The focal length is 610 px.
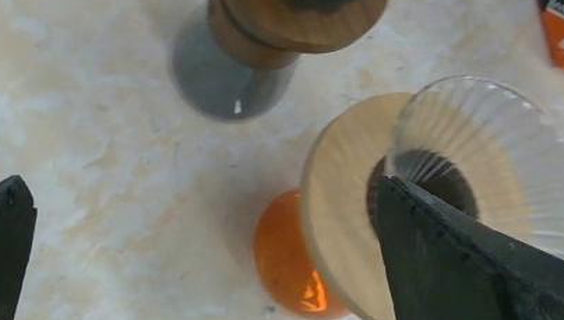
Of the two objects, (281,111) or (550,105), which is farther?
(550,105)

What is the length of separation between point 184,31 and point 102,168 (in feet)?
0.40

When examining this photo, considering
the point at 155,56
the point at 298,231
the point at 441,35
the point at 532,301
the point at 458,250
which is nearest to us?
the point at 532,301

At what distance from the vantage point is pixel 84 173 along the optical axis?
38.7 centimetres

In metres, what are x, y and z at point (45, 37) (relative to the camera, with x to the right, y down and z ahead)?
(-0.166, -0.086, 0.401)

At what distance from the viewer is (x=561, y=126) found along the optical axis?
21.50 inches

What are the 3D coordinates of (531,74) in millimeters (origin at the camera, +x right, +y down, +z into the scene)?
(215, -75, 552)

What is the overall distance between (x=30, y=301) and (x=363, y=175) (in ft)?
0.70

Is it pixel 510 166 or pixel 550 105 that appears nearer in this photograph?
pixel 510 166

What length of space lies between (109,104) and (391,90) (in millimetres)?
224

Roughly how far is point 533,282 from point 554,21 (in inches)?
21.00

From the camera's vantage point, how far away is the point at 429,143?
30.7 cm

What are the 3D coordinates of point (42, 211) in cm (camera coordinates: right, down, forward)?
(-15.3, 3.3, 37.1)

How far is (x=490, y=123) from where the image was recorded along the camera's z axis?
30.1cm

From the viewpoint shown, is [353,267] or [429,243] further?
[353,267]

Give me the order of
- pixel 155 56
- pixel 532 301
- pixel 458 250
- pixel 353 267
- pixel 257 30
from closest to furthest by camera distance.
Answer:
pixel 532 301
pixel 458 250
pixel 353 267
pixel 257 30
pixel 155 56

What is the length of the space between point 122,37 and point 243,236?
16.7cm

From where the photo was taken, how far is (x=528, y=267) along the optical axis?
0.319 ft

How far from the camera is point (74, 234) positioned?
375 millimetres

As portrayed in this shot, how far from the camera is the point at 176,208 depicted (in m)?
0.40

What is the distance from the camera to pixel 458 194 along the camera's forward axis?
12.46 inches

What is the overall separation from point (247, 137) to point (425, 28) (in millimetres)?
195

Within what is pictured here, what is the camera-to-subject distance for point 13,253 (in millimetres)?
127
